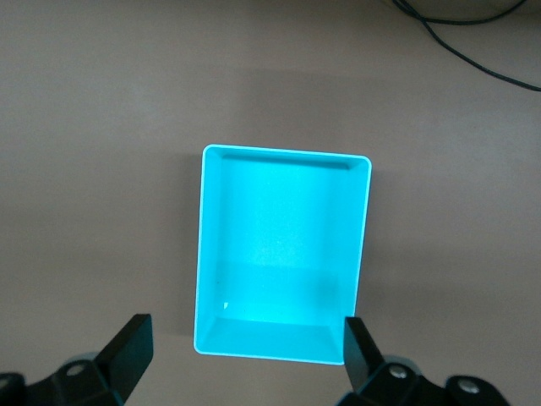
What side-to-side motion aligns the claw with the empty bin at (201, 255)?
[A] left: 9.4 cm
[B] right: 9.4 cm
[A]

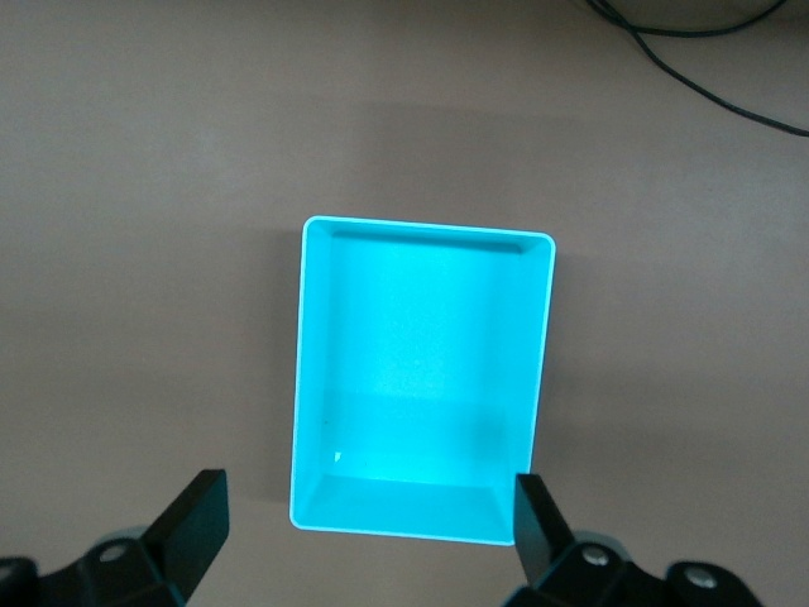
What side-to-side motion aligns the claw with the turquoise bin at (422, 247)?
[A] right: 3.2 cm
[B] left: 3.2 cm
[A]

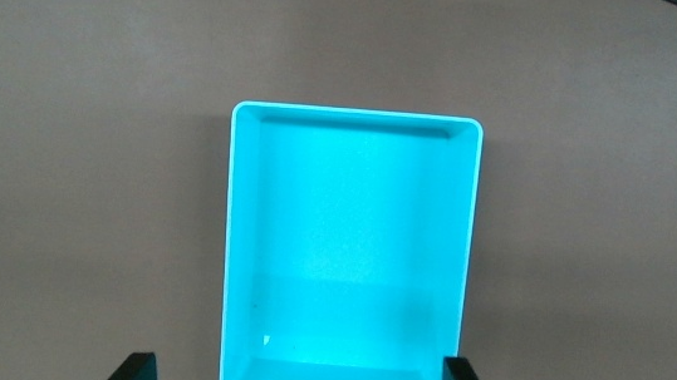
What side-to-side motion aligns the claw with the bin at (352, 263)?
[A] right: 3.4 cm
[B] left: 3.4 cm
[A]

